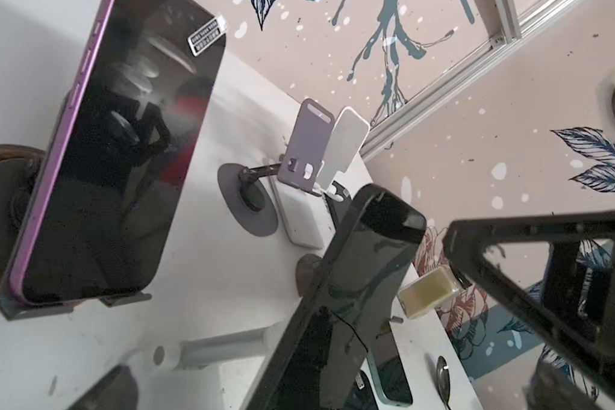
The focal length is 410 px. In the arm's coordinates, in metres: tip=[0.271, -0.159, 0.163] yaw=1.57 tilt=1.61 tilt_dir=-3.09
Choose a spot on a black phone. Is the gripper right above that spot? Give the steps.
Black phone: at (318, 347)
Going straight down, the gripper lands: below the image
Error right in the image ≈ 0.044 m
Error up in the image ≈ 0.064 m
Image right, in the arm's axes = (cos(yaw), sin(yaw)) = (cos(1.57), sin(1.57)) = (0.001, 1.000)
Image up, in the arm's axes = (-sin(yaw), cos(yaw)) = (-1.000, 0.001)
Move = error right × image right + error up × image up = 0.044 × (0.001, 1.000) + 0.064 × (-1.000, 0.001) = (-0.064, 0.044) m
Target = tip + move = (0.271, -0.159) + (-0.064, 0.044) = (0.207, -0.115) m
Distance to move = √((-0.064)² + 0.044²) = 0.078 m
Lined up (within 0.02 m)? 0.078 ≥ 0.02, so no
